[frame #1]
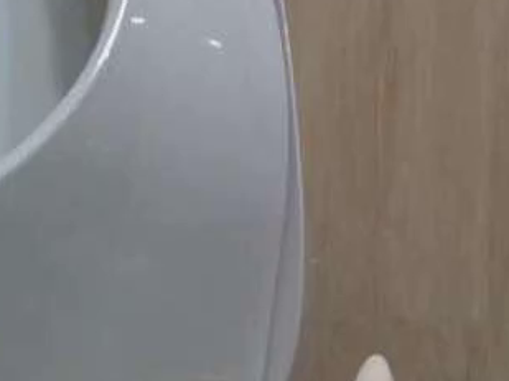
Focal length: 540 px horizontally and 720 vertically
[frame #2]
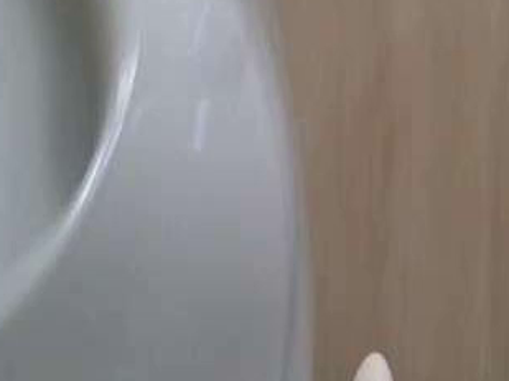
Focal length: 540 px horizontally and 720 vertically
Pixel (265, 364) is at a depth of 23 cm.
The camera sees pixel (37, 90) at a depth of 26 cm.
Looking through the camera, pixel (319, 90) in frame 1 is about 62 cm away.
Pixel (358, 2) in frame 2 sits 60 cm from the camera.
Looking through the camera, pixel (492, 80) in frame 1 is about 48 cm away.
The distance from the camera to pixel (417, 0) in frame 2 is 55 cm.
